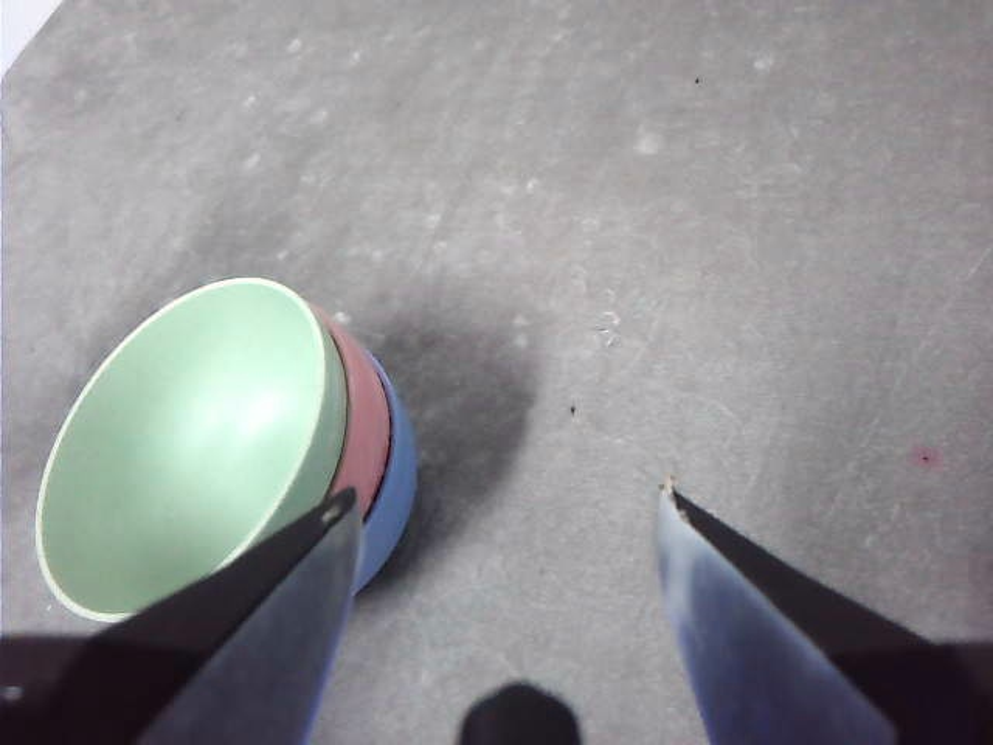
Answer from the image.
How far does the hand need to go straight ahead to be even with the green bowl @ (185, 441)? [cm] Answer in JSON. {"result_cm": 20.0}
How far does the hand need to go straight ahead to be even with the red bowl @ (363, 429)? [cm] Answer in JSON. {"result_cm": 13.7}
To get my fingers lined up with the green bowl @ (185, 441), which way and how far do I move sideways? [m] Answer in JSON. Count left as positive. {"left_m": 0.162}
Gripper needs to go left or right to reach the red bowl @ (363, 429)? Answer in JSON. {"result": "left"}
